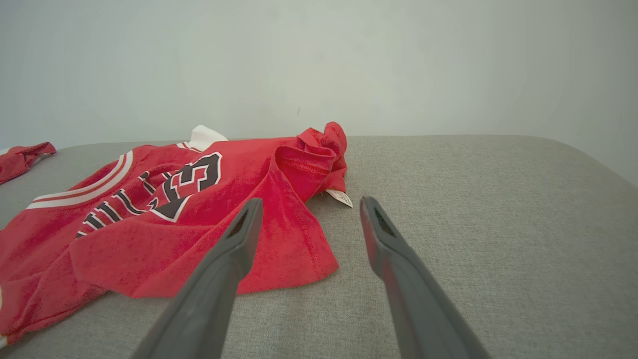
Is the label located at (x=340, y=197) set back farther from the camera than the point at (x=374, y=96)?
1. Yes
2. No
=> 2
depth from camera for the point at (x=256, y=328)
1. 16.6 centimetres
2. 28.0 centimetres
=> 1
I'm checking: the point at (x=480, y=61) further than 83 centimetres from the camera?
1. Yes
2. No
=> 2
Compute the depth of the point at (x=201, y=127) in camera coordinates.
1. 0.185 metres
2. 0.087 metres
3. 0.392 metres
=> 3
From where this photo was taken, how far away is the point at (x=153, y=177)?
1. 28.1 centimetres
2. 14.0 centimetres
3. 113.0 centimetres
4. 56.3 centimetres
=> 1
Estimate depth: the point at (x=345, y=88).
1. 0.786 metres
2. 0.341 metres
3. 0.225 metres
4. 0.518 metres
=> 4
